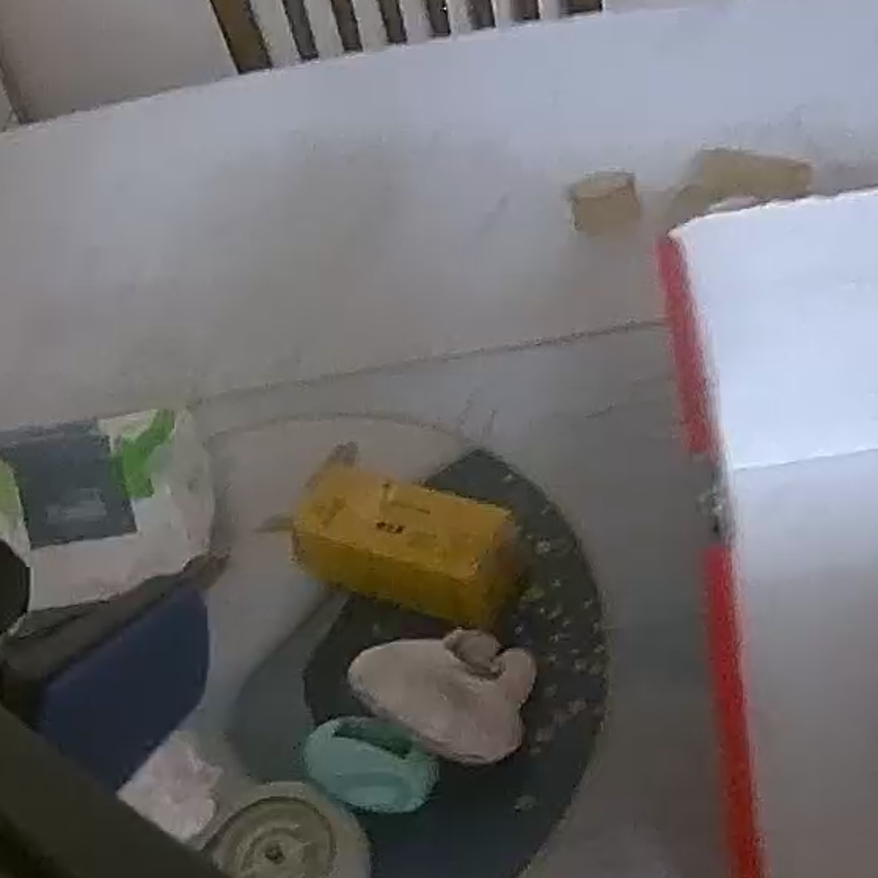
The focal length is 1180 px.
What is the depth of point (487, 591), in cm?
36.9
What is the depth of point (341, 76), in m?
0.70
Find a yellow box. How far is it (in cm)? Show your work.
Pixel: (401, 541)
Edges: (391, 602), (424, 486)
Size in the image = sqrt((424 - 391)^2 + (602 - 486)^2) = 121 px
True size ≈ 4.1 cm
Distance from the camera = focal length * true size / size in the image = 1180 * 4.1 / 121 = 40.0 cm
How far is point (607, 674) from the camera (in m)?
0.36
